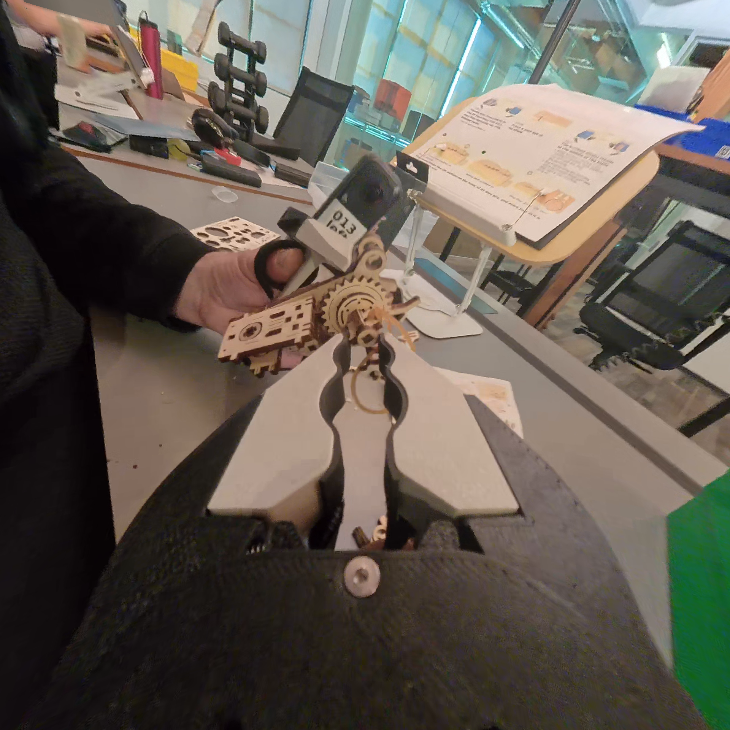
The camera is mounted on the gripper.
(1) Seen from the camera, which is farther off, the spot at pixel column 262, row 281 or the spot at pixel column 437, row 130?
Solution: spot at pixel column 437, row 130
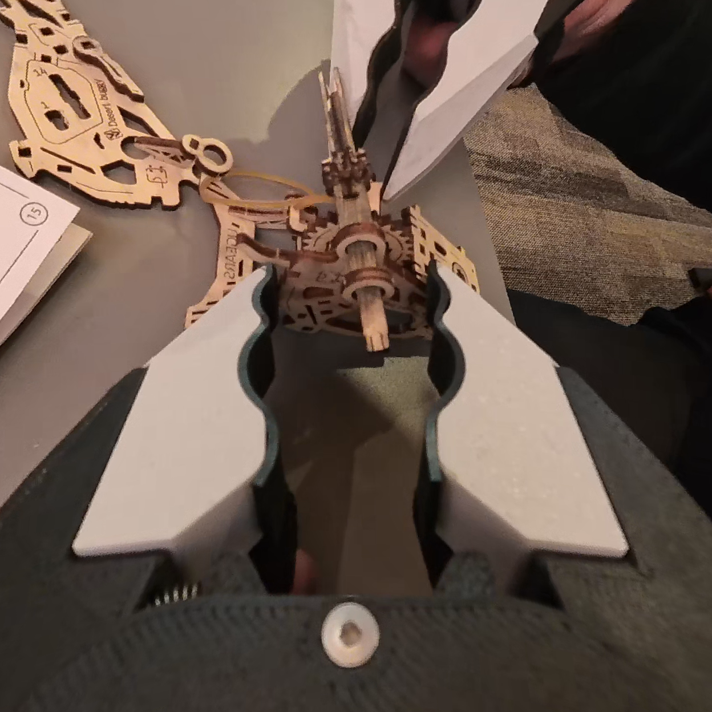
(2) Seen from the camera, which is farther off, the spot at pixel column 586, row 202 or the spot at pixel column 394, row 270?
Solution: spot at pixel column 586, row 202
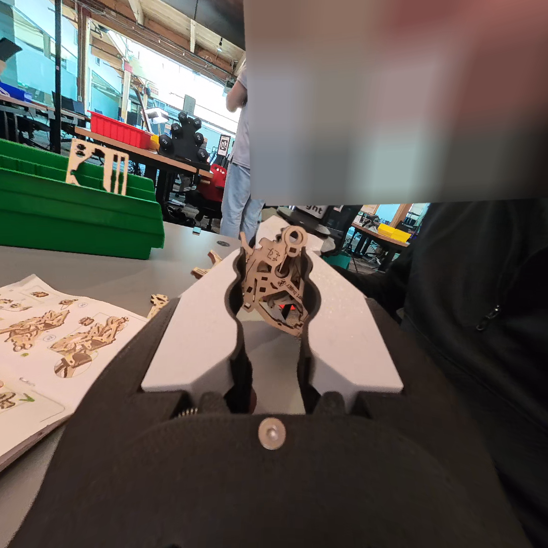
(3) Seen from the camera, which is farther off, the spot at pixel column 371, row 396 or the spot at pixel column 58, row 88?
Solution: spot at pixel column 58, row 88
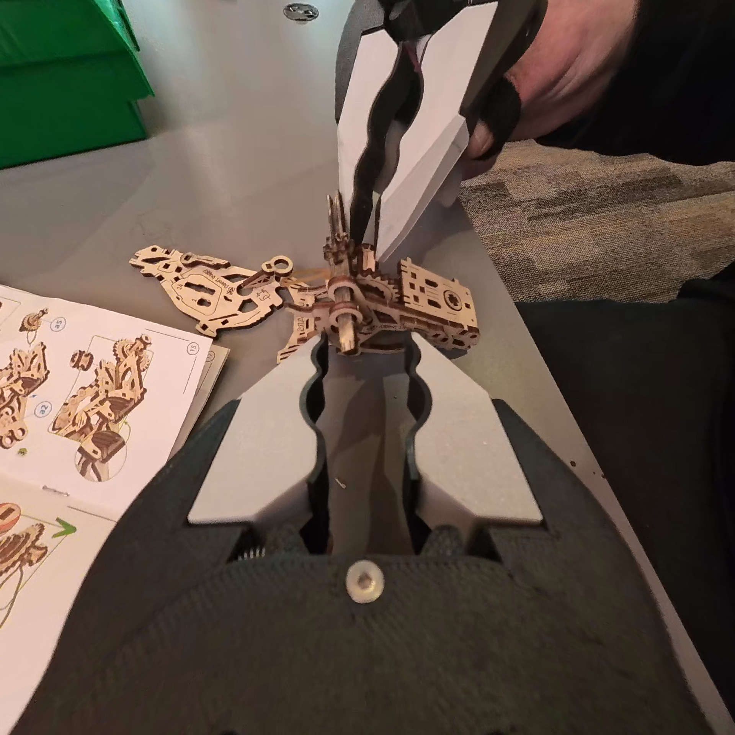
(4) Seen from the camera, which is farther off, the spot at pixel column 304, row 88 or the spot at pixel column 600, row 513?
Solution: spot at pixel column 304, row 88
